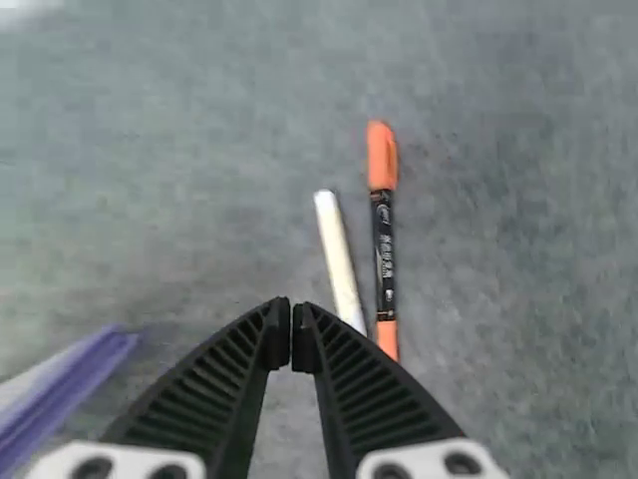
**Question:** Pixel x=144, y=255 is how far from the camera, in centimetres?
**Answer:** About 29.0 centimetres

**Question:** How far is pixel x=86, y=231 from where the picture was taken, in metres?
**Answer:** About 0.300 metres

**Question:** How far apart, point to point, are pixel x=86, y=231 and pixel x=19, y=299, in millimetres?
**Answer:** About 62 millimetres

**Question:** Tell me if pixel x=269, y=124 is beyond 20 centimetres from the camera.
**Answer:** Yep

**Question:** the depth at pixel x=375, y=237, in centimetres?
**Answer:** About 26.8 centimetres

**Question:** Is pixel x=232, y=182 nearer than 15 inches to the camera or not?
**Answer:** Yep

